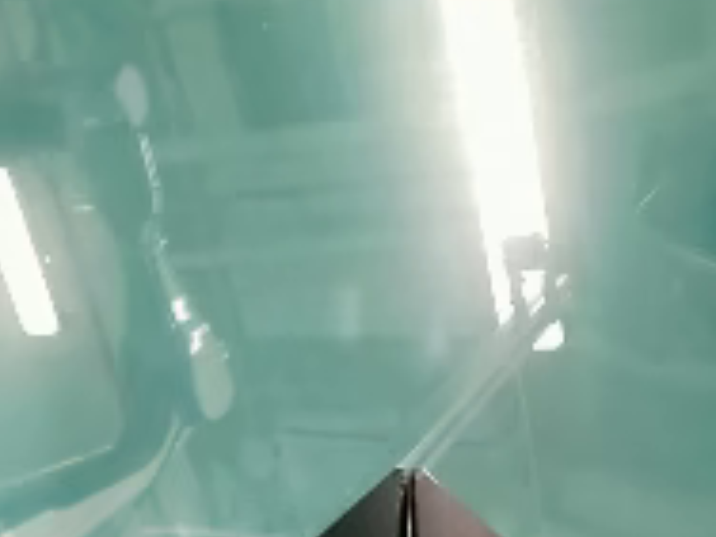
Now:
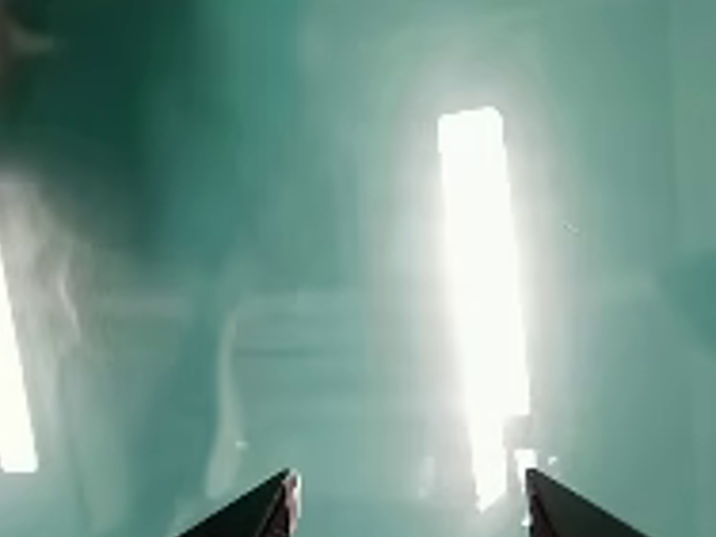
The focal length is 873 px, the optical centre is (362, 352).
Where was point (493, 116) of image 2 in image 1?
out of view
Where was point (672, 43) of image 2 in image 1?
out of view
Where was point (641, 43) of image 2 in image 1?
out of view
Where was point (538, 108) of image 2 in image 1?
out of view
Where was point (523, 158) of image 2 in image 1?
out of view
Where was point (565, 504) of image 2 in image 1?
on the gripper
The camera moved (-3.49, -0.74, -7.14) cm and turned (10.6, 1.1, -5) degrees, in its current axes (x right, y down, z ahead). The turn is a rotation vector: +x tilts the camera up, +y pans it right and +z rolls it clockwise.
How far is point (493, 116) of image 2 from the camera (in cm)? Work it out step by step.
Match in image 1: out of view, so can't triangulate
Depth by eye ≈ 30.0 cm
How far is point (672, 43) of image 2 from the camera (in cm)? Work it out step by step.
Match in image 1: out of view, so can't triangulate
Depth by eye ≈ 27.2 cm
